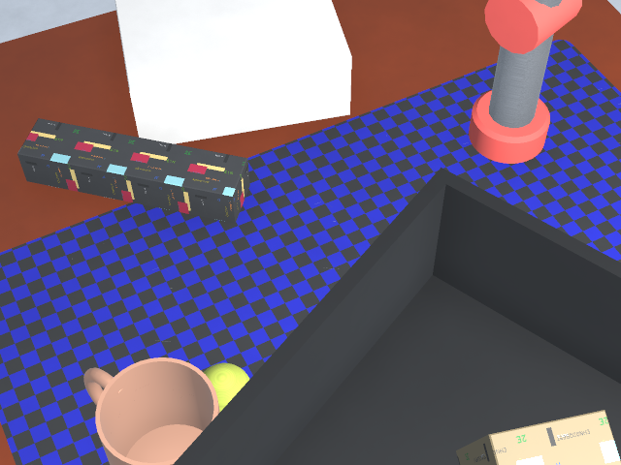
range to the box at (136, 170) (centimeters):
88.3
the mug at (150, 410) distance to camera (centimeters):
74.6
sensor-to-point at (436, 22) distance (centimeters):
105.5
